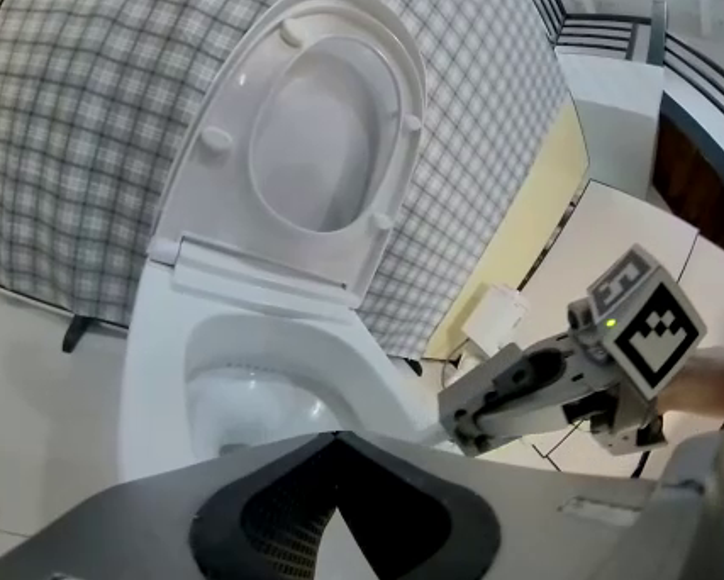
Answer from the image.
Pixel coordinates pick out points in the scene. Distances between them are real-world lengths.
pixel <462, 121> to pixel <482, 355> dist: 112.3 cm.
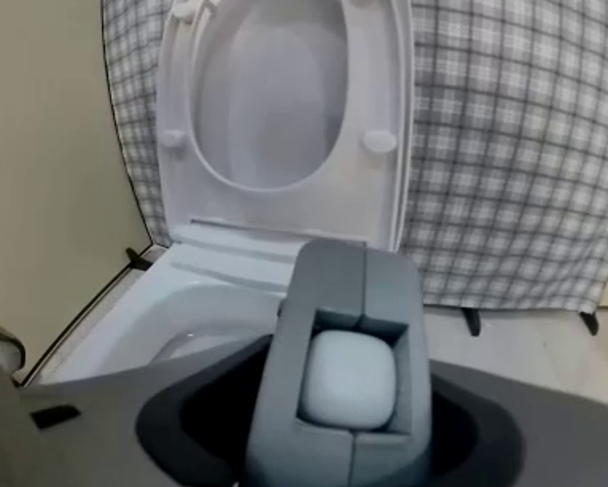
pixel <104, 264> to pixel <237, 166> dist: 91.4 cm.
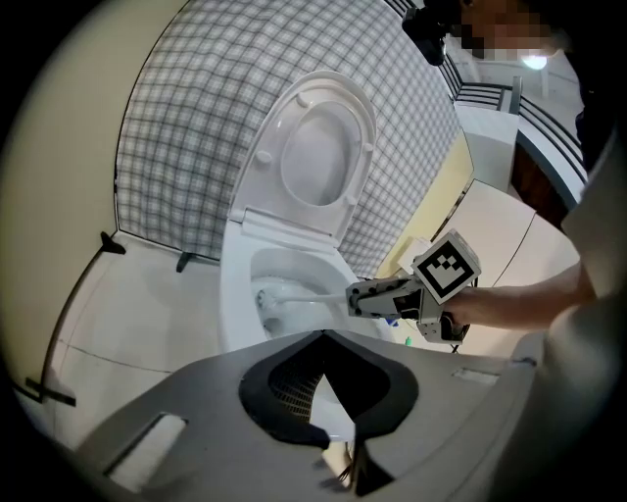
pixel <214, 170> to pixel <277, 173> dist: 38.5 cm.
